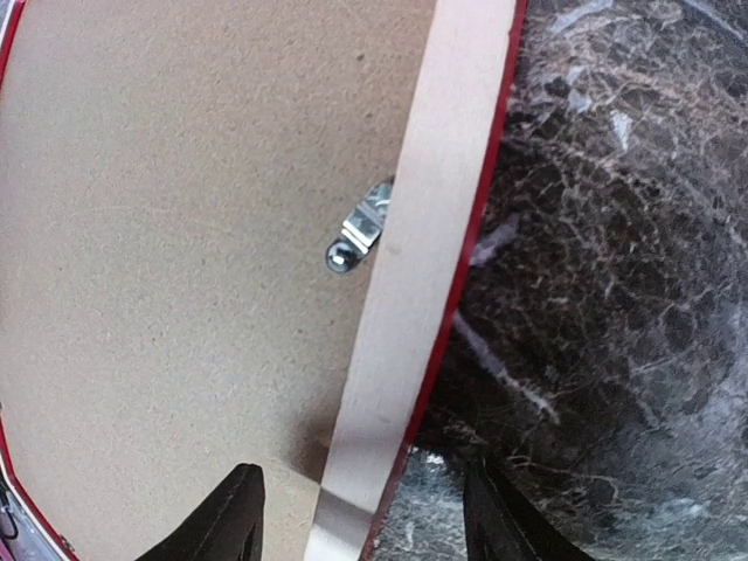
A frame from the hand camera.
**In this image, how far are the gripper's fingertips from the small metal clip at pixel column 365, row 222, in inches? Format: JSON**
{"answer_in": 2.6}

